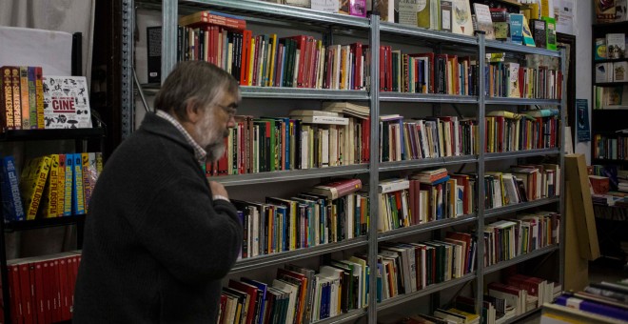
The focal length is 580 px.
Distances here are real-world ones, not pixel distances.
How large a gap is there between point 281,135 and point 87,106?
36.4 inches

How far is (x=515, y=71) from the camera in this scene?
173 inches

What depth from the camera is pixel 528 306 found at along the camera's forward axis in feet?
15.0

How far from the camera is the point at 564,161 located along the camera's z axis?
493cm

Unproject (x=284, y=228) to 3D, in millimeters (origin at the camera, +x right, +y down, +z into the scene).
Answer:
(-142, 324, 2838)

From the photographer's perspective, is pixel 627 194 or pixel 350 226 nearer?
pixel 350 226

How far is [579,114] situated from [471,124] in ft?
8.48

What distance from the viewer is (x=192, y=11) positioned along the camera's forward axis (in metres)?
2.79

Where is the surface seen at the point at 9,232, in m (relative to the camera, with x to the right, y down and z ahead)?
(-1.20, 0.28, 2.28)

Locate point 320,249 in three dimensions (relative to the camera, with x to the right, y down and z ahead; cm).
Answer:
(3, 45, 301)

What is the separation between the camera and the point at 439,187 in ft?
12.3

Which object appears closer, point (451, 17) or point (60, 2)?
point (60, 2)

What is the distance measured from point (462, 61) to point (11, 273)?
3029mm

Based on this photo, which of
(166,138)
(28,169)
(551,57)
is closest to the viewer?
(166,138)

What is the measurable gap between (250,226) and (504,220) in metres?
2.65

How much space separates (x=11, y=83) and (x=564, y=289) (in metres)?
4.55

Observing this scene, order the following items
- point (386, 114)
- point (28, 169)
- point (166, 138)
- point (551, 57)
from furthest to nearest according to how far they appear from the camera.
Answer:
point (551, 57)
point (386, 114)
point (28, 169)
point (166, 138)

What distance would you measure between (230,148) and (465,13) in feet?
7.10

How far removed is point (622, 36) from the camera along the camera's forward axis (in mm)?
5938

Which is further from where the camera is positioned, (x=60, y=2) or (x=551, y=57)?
(x=551, y=57)

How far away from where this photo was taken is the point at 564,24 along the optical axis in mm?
5637

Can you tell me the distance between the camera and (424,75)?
3.61m

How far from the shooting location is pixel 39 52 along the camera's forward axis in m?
2.23
